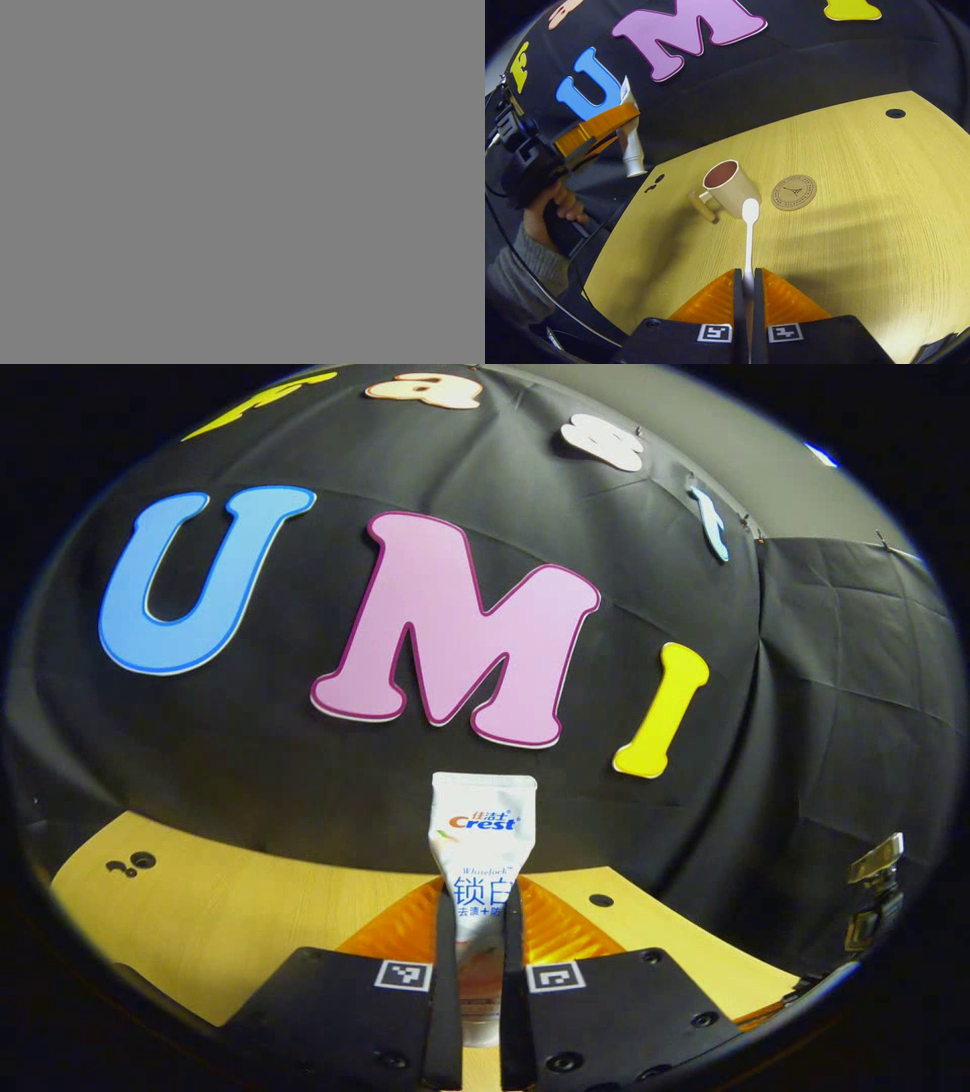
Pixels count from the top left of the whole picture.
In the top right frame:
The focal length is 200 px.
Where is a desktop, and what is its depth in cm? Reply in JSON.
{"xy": [870, 217], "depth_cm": 24.5}
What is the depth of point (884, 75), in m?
0.387
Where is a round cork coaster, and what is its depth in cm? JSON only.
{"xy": [794, 192], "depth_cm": 36.4}
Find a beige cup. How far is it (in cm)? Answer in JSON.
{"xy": [730, 188], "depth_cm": 32.9}
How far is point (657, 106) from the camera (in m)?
0.582
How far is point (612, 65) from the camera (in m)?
0.423
